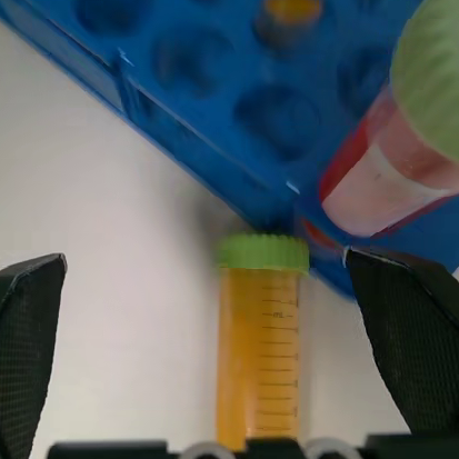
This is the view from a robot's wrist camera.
How far should the jaws open to grab the green cap seen at (275, 252)? Answer in millimetres. Close to 12 mm.
What's the camera's distance to the green cap seen at (275, 252)? Answer in millimetres. It's 155 mm away.
What's the span of the green cap seen at (275, 252) along its longest direction? Answer in millimetres. Estimated 32 mm.
